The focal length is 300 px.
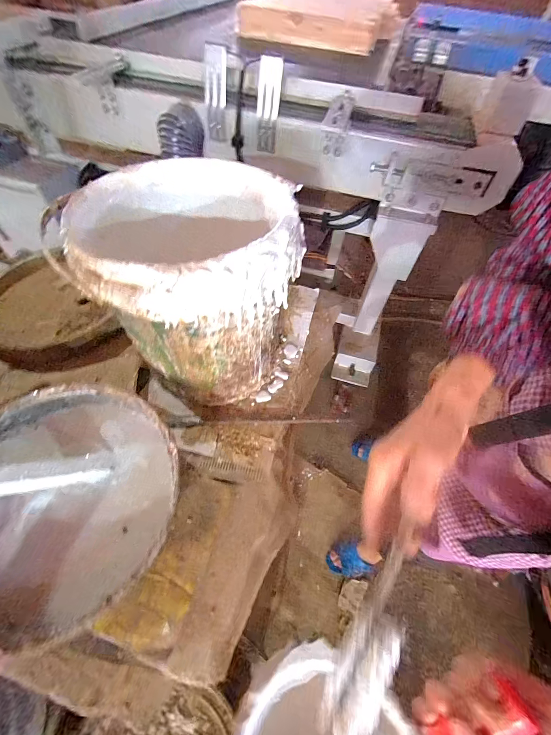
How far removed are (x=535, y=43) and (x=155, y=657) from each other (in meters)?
2.323

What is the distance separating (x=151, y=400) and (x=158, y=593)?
25.9cm

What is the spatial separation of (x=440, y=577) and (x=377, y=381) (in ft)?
2.343

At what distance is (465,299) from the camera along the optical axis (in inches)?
11.54

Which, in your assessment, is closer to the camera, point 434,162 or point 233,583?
point 233,583

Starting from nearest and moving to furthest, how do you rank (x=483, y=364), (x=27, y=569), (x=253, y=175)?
(x=483, y=364)
(x=27, y=569)
(x=253, y=175)

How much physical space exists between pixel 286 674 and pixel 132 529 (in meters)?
0.228

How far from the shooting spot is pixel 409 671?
0.812 meters

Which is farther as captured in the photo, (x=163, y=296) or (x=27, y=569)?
(x=27, y=569)

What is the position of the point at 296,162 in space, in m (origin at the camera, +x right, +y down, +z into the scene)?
(0.055, -0.543, 0.795)

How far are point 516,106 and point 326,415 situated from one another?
994mm

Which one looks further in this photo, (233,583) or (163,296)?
(233,583)

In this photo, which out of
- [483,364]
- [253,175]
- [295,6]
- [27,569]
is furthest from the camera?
[295,6]

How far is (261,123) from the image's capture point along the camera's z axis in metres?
0.743

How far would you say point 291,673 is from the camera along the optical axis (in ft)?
1.052

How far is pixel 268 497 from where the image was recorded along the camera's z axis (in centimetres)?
44.5

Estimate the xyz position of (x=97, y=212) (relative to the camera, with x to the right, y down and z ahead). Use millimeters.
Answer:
(-224, -195, 378)

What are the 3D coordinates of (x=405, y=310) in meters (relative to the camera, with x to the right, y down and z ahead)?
(0.663, -0.292, 1.538)

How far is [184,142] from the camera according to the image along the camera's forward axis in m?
0.757

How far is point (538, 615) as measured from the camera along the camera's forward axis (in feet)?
2.872

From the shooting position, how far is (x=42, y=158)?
1012 millimetres

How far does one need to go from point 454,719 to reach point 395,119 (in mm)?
1028

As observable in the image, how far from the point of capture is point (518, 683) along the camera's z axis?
0.280 metres
